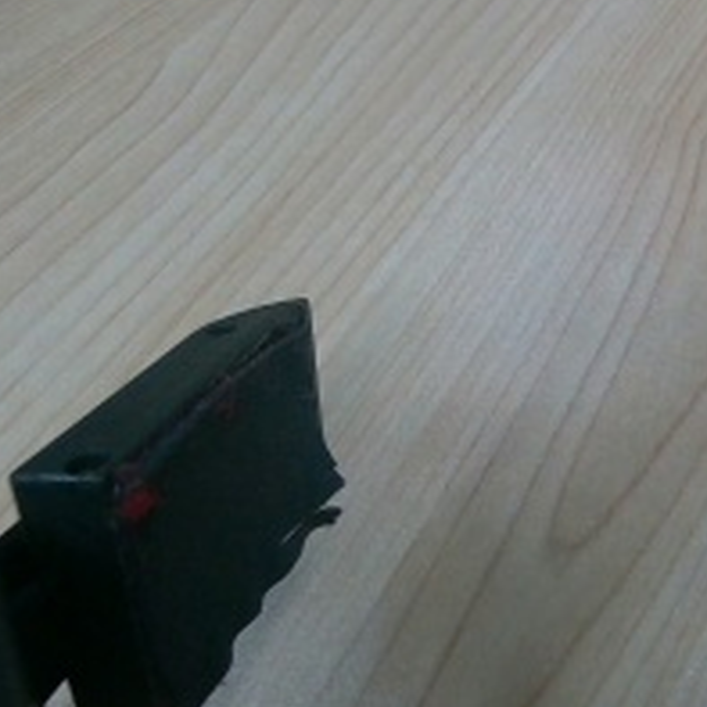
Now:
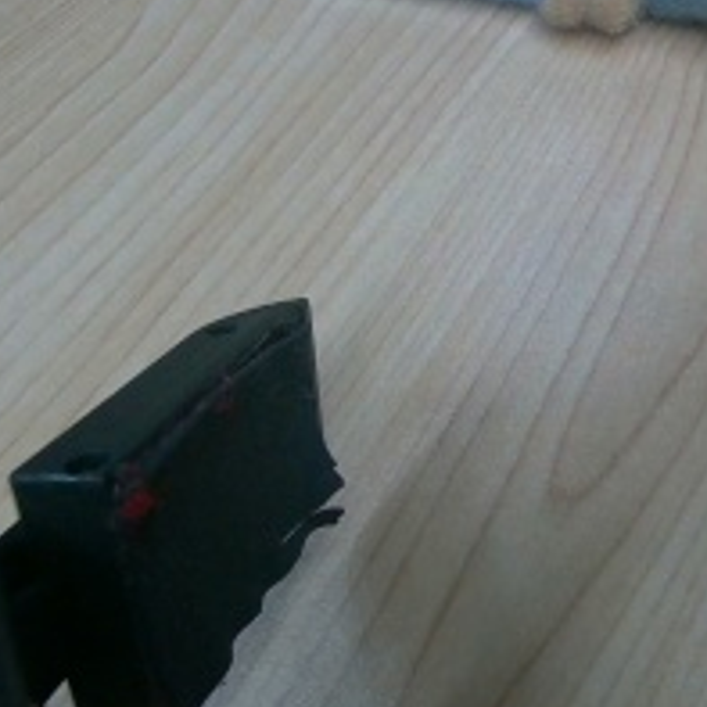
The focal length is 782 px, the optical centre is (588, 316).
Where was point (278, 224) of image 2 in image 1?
[292, 273]
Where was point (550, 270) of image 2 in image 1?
[553, 327]
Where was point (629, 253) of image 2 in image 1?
[628, 312]
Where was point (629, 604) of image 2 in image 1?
[623, 651]
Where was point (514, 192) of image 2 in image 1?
[520, 249]
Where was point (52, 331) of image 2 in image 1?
[72, 372]
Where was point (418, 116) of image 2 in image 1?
[428, 172]
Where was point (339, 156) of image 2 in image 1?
[352, 208]
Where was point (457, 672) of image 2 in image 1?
out of view
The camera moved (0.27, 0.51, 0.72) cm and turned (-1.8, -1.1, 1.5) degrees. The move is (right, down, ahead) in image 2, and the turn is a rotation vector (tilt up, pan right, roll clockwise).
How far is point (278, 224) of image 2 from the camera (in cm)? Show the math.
In image 1: (292, 273)
Lens distortion: small
Corrected for the turn = (292, 273) rotated by (1.8, 1.1, -1.5) degrees = (307, 256)
Disparity in y = 256 - 224 = 32 px
Pixels from centre = 256 - 316 = -60 px
Depth = (focal length * move down - pixels from centre * move ahead) / disparity = (782 * 0.51 - (-60) * 0.72) / 32 = (398.82 - (-43.2)) / 32 = 442.02 / 32 = 13.8 cm
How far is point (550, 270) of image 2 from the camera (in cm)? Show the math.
In image 1: (553, 327)
Lens distortion: small
Corrected for the turn = (553, 327) rotated by (1.8, 1.1, -1.5) degrees = (568, 303)
Disparity in y = 303 - 270 = 33 px
Pixels from centre = 303 - 316 = -13 px
Depth = (focal length * move down - pixels from centre * move ahead) / disparity = (782 * 0.51 - (-13) * 0.72) / 33 = (398.82 - (-9.36)) / 33 = 408.18 / 33 = 12.4 cm
